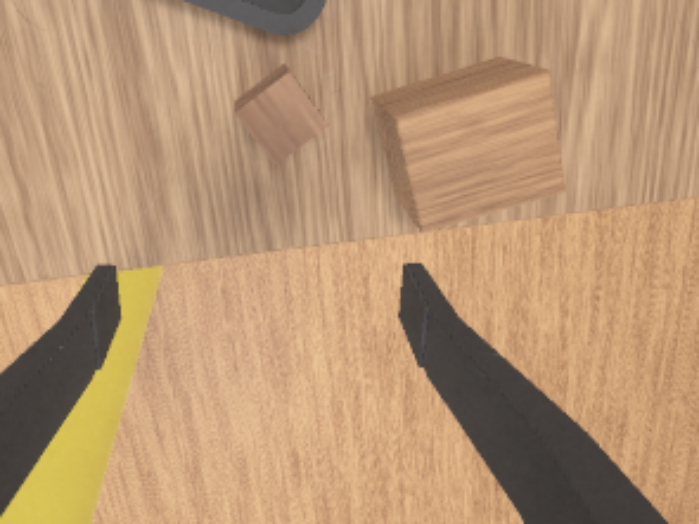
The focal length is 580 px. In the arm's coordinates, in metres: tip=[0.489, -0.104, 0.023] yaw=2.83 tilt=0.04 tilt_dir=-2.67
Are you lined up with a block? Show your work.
Block: at (280, 114)
Where the gripper would land: (254, 201)
Offset right in the picture ~ 0.009 m
Offset up in the picture ~ 0.044 m
Picture right, in the arm's axes = (cos(yaw), sin(yaw)) = (cos(2.83), sin(2.83)) = (-0.952, 0.307)
Picture up, in the arm's axes = (-sin(yaw), cos(yaw)) = (-0.307, -0.952)
Move = offset right * picture right + offset up * picture up = 0.009 * (-0.952, 0.307) + 0.044 * (-0.307, -0.952) = (-0.022, -0.039) m
New position = tip + move = (0.489, -0.104) + (-0.022, -0.039) = (0.467, -0.143) m
Distance to move = sqrt((-0.022)**2 + (-0.039)**2) = 0.045 m
Lined up (within 0.02 m)? 0.045 >= 0.02, so no
